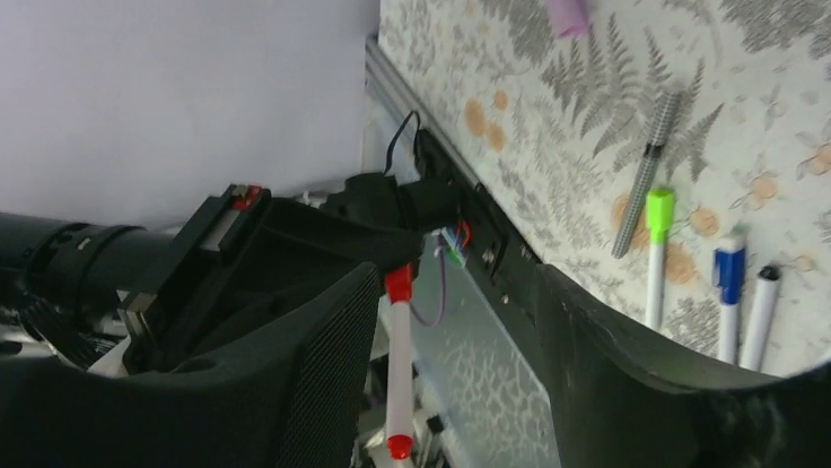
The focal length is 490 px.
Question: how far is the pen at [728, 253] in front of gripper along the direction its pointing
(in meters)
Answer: 0.071 meters

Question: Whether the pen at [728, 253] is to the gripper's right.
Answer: yes

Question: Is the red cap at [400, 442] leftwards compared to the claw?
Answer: yes

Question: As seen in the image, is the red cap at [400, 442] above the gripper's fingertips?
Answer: no

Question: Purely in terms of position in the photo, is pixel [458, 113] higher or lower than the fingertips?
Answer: higher

